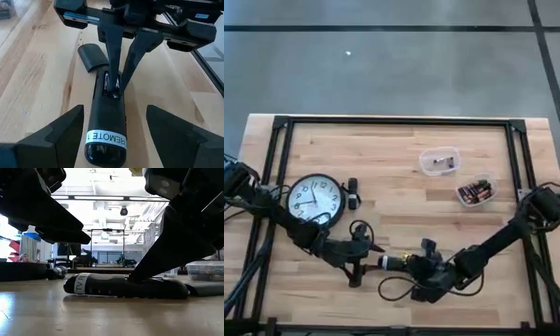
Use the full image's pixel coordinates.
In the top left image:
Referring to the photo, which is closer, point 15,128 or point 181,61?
point 15,128

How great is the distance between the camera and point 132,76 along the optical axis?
24.2 centimetres

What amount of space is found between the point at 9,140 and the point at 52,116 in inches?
1.90

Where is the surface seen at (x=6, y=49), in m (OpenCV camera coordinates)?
(-0.178, -0.059, 0.242)

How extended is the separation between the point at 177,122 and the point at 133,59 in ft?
0.362

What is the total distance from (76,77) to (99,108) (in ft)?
0.263

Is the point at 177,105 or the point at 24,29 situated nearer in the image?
the point at 177,105

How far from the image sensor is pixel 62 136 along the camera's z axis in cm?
6.3

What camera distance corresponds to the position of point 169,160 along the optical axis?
80mm

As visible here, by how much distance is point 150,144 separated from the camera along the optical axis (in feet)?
0.555

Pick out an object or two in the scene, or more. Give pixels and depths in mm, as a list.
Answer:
- black remote [107,118]: 151 mm

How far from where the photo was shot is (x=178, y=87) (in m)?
0.241

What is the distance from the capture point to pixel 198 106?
0.720 ft

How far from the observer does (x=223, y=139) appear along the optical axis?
0.064 metres

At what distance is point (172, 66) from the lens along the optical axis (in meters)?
0.277

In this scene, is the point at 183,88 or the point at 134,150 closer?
the point at 134,150

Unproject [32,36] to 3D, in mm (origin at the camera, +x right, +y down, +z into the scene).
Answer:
(-152, -91, 279)

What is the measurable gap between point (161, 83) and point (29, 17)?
1.025 ft
